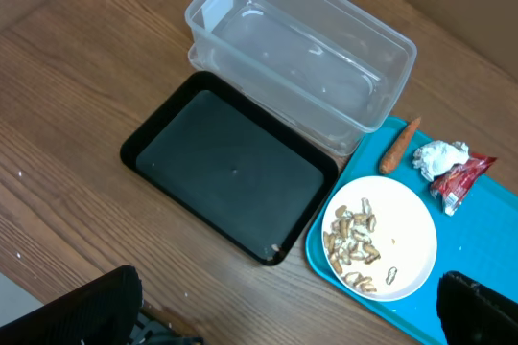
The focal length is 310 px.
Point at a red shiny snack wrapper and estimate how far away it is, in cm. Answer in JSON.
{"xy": [453, 185], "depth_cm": 51.4}
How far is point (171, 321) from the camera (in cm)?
40.5
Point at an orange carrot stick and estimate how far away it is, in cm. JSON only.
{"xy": [390, 161], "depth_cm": 50.4}
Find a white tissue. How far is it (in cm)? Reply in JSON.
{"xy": [437, 154], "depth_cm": 51.2}
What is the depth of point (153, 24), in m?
0.520
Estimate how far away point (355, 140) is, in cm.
48.4
